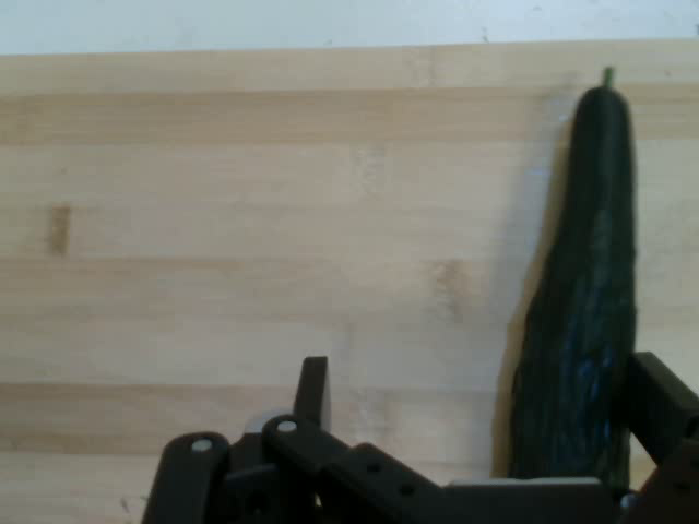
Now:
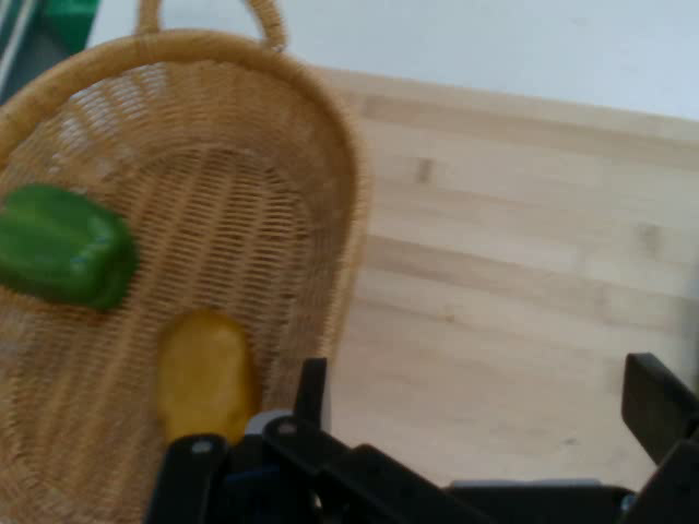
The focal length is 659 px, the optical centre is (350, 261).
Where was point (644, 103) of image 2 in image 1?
[415, 28]
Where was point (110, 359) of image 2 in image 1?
out of view
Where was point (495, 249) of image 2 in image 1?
[195, 363]
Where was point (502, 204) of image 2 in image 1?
[200, 269]
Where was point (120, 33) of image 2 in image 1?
out of view
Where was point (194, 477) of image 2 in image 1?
on the gripper
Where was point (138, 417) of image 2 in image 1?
out of view
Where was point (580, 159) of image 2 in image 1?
[321, 157]
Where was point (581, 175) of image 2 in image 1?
[326, 186]
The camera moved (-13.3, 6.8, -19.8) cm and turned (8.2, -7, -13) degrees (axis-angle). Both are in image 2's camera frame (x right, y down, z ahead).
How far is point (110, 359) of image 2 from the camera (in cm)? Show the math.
Match in image 1: out of view, so can't triangulate
Depth by eye ≈ 42.3 cm
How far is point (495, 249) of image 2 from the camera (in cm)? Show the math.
Match in image 1: (195, 363)
Lens distortion: small
Corrected for the turn = (195, 363) rotated by (-8.2, 7, 13) degrees = (245, 429)
Parallax in x = 245 − 495 = -250 px
Pixels from centre = 245 − 350 = -105 px
Depth = (focal length × move right − pixels from centre × move ahead) ÷ parallax = (659 × (-13.3) − (-105) × (-19.8)) ÷ (-250) = (-8764.7 − 2079) ÷ (-250) = -10843.7 ÷ (-250) = 43.4 cm
